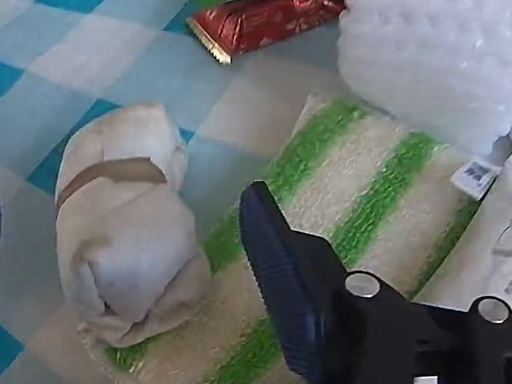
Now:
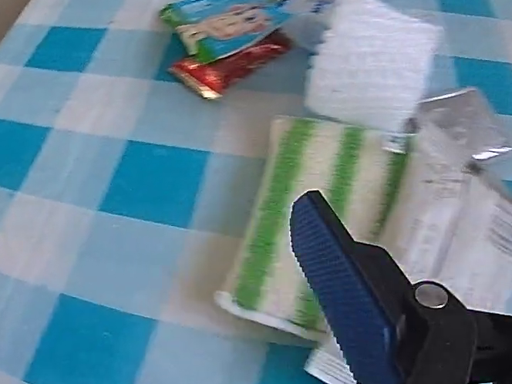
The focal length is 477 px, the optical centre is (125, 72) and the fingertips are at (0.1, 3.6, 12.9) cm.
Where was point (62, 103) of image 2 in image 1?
[50, 45]
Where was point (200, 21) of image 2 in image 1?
out of view
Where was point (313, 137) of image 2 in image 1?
[347, 134]
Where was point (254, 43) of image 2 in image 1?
out of view
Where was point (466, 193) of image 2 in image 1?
out of view
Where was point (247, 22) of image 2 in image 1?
out of view
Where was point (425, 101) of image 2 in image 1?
out of view
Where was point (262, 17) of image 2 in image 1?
out of view
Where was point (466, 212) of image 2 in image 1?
out of view
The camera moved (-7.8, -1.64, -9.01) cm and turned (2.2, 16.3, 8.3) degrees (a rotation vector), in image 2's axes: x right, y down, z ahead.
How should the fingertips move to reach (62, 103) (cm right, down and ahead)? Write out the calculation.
In image 1: (50, 45)
Lens distortion: small
With the camera's turn undone = (50, 45) rotated by (-2.2, -16.3, -8.3) degrees = (-101, 84)
Disparity in x = -101 - 62 = -163 px
Pixels from centre = -101 - 125 = -226 px
Depth = (focal length × move right - pixels from centre × move ahead) / disparity = (477 × (-7.8) - (-226) × (-9.01)) / (-163) = (-3720.6 - 2036.26) / (-163) = -5756.86 / (-163) = 35.3 cm
Right of the camera = (x - centre x) × depth / focal length = (62 - 125) × 35.3 / 477 = -4.7 cm
Down from the camera = (y - centre y) × depth / focal length = (103 - 72) × 35.3 / 477 = 2.3 cm
Offset = (right, down, depth) - fingertips = (-4.7, 2.3, 35.3) - (0.1, 3.6, 12.9) = (-4.8, -1.3, 22.4) cm
If I closed now, would that point be between the fingertips? no
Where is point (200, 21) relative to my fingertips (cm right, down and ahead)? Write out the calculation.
In image 1: out of view, so can't triangulate
Depth by eye ≈ 35.0 cm
Right of the camera = (x - centre x) × depth / focal length = (200 - 125) × 35.0 / 477 = 5.5 cm
Down from the camera = (y - centre y) × depth / focal length = (21 - 72) × 35.0 / 477 = -3.7 cm
Offset = (right, down, depth) - fingertips = (5.5, -3.7, 35.0) - (0.1, 3.6, 12.9) = (5.4, -7.3, 22.1) cm
If I closed now, would that point be between the fingertips? no
